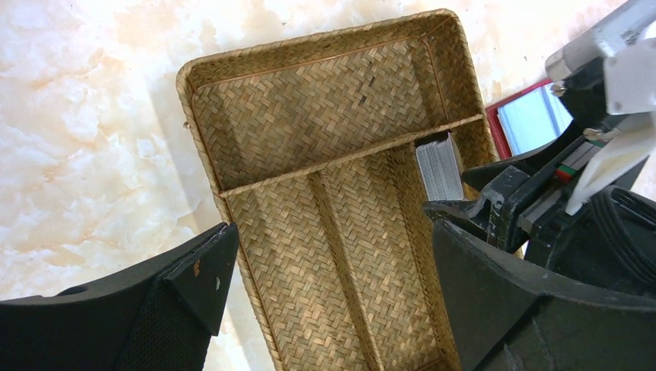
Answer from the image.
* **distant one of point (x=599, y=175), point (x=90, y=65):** point (x=90, y=65)
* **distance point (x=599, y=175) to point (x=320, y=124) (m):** 0.23
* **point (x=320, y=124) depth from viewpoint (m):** 0.33
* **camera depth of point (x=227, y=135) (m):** 0.31
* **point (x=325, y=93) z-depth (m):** 0.33
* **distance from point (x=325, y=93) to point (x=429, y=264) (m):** 0.20
